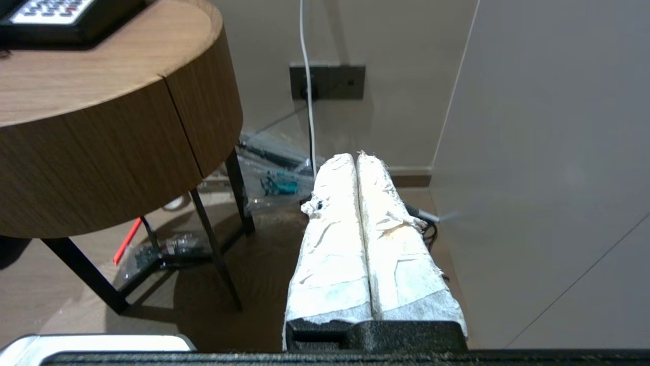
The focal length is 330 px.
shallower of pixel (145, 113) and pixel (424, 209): Pixel (145, 113).
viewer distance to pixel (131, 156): 0.348m.
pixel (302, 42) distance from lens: 0.702m.
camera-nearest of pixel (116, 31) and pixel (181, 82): Pixel (181, 82).
